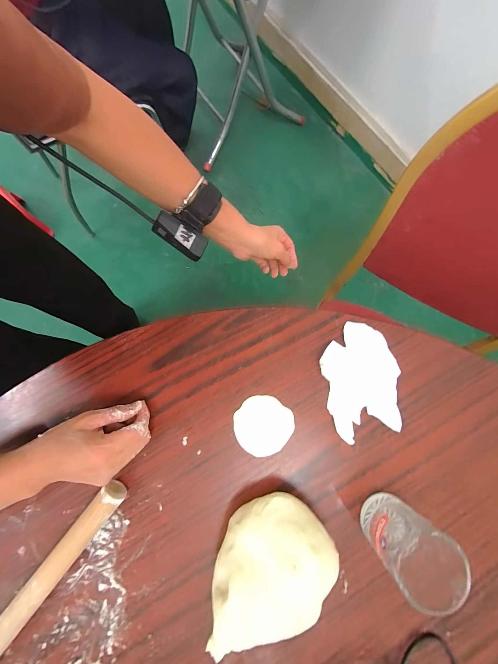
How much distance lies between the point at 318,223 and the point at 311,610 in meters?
1.385

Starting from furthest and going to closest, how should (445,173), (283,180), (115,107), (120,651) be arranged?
(283,180)
(445,173)
(120,651)
(115,107)

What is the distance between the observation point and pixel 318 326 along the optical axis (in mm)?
347

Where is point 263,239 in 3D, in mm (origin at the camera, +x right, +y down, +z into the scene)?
(22, -138, 376)

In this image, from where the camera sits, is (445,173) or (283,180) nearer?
(445,173)

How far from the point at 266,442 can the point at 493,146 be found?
1.625ft

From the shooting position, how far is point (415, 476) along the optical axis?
314 millimetres

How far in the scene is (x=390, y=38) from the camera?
3.072ft

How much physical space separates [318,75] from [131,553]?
1776 millimetres

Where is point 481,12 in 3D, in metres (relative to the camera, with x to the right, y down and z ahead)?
(0.744, -1.019, 0.799)

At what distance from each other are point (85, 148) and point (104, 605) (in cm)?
51.1

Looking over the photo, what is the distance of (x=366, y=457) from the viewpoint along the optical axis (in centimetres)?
31.8

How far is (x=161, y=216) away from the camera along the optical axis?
31.1 centimetres

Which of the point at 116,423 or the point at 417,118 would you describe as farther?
the point at 417,118

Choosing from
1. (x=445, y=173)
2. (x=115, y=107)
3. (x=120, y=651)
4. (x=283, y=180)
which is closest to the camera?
(x=115, y=107)

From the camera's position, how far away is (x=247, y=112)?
1.327 m

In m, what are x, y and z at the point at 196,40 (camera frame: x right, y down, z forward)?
(-0.277, -1.529, 1.312)

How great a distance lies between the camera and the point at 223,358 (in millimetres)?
341

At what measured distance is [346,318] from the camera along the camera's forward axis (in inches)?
13.64

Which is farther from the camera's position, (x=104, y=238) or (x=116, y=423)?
(x=104, y=238)

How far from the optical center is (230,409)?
1.079 ft

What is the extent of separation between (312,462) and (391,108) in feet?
4.822

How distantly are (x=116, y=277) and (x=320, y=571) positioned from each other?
4.189 feet
